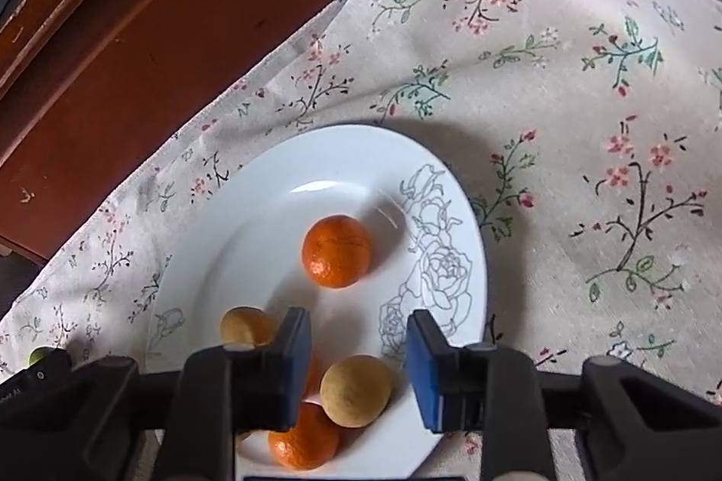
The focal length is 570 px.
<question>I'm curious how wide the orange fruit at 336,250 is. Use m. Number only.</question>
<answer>0.03</answer>
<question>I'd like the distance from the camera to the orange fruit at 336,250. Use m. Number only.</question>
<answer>0.25</answer>
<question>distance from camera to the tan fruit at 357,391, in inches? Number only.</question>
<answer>8</answer>
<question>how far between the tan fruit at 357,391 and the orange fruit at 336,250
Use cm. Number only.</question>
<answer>6</answer>
